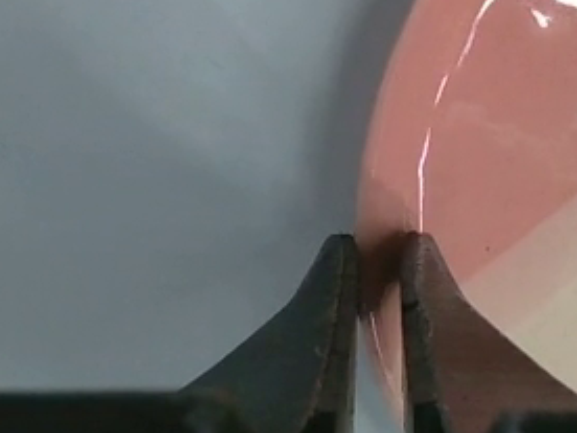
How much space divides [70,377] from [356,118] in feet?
0.25

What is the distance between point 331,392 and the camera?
3.22 inches

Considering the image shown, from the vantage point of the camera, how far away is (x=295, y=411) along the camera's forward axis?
73mm

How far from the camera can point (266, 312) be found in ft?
0.52

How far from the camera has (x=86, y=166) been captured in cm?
14.6

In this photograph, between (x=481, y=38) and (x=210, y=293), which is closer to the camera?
(x=481, y=38)

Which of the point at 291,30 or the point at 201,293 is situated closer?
the point at 291,30

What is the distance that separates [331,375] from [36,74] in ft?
0.27

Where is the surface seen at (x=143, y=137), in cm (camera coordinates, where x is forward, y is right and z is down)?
(14.4, -2.5, -1.4)

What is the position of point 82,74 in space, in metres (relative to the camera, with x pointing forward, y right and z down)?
(0.139, -0.034, -0.024)

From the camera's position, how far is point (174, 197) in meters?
0.15

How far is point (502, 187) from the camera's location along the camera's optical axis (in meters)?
0.14

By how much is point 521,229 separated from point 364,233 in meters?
0.03

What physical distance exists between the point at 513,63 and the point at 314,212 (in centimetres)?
4.4

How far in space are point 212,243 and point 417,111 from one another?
0.149ft

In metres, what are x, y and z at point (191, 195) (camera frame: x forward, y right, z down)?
(0.149, -0.017, -0.004)

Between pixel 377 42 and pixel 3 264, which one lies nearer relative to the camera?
pixel 377 42

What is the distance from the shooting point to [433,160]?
138 mm

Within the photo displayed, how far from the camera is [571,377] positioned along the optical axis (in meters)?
0.16

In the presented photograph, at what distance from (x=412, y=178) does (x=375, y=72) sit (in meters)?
0.02

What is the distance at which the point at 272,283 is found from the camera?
15.6 centimetres
